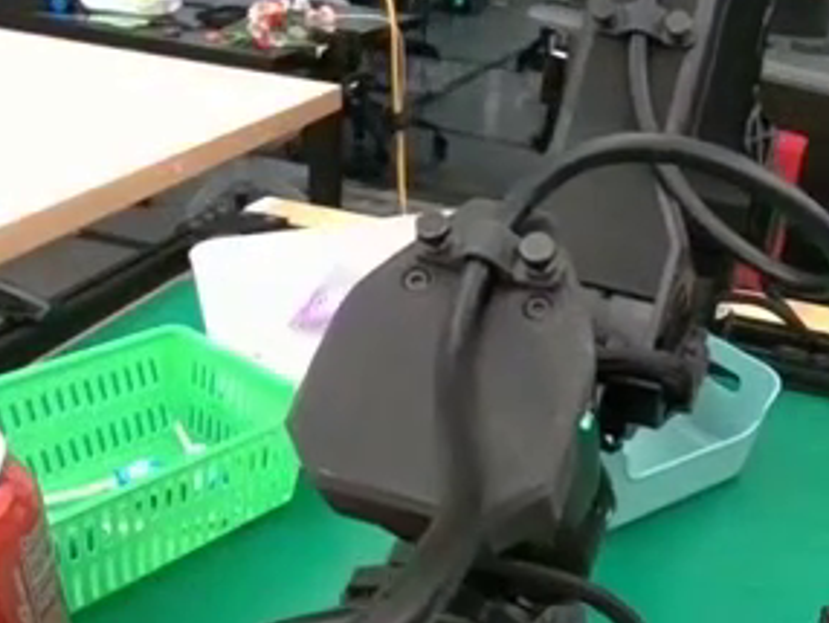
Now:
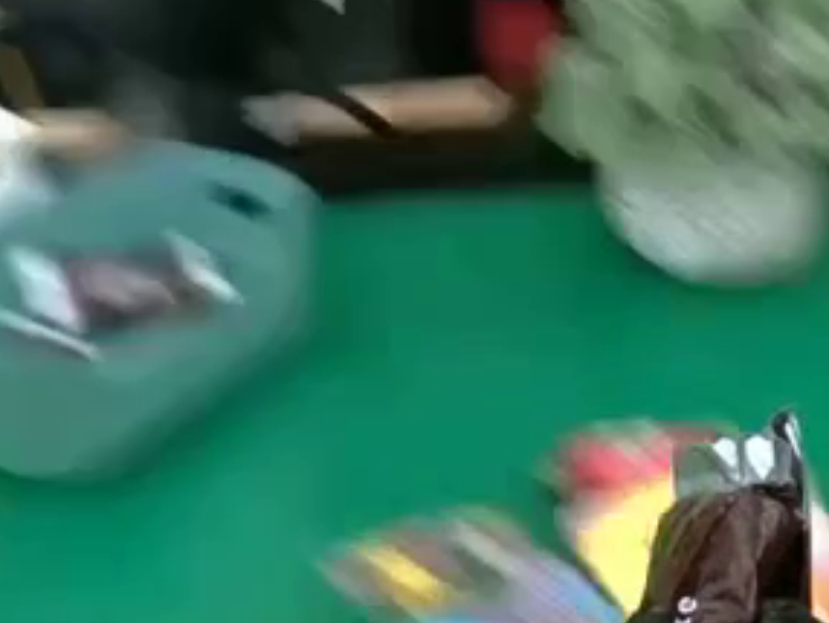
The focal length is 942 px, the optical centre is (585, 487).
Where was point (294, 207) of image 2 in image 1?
[768, 390]
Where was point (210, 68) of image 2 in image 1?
[705, 264]
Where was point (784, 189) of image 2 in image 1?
out of view
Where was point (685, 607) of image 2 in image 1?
moved
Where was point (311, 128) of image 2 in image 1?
[748, 319]
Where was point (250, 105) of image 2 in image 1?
[720, 295]
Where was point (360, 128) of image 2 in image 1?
[784, 329]
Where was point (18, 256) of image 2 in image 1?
hidden
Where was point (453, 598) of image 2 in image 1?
out of view
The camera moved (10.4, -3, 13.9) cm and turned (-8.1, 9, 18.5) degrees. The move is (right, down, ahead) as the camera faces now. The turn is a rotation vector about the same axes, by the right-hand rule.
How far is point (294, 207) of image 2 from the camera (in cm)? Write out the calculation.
In image 1: (768, 390)
Lens distortion: small
With the camera's turn undone = (768, 390) rotated by (8.1, -9, -18.5) degrees = (561, 227)
Disparity in x = 561 - 294 = 267 px
Pixels from centre = 561 - 585 = -24 px
Depth = (focal length × move right - pixels from centre × move ahead) / disparity = (942 × 10.4 - (-24) × 13.9) / 267 = (9796.8 - (-333.6)) / 267 = 10130.4 / 267 = 37.9 cm
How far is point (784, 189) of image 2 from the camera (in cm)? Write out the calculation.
In image 1: out of view, so can't triangulate
Estimated depth ≈ 38.1 cm
